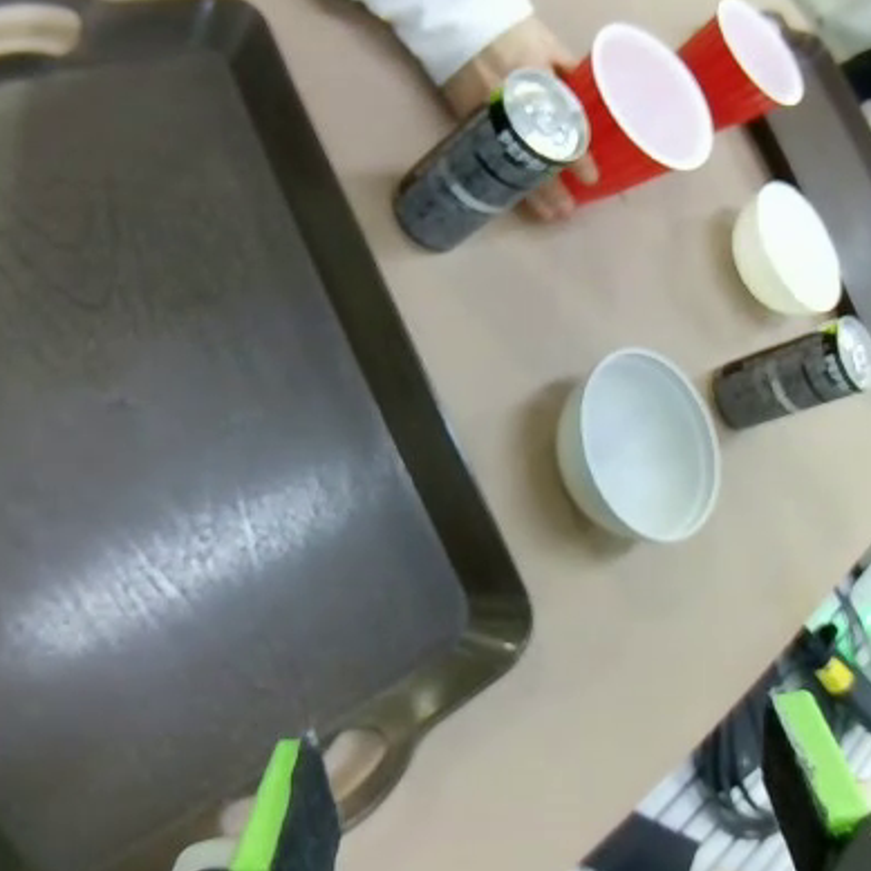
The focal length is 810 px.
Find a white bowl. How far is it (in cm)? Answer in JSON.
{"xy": [639, 460], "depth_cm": 50.4}
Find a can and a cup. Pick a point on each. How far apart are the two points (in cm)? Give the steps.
Can: pixel (525, 135), depth ≈ 35.9 cm
Cup: pixel (650, 119), depth ≈ 44.2 cm
Offset across the image ≈ 8.5 cm
Depth offset = 44.2 - 35.9 = 8.3 cm
Total distance = √(offset across the image² + depth offset²) = √(8.5² + 8.3²) = 11.9 cm
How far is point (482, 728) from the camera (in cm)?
39.4
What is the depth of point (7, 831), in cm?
24.3
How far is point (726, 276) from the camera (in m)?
0.64
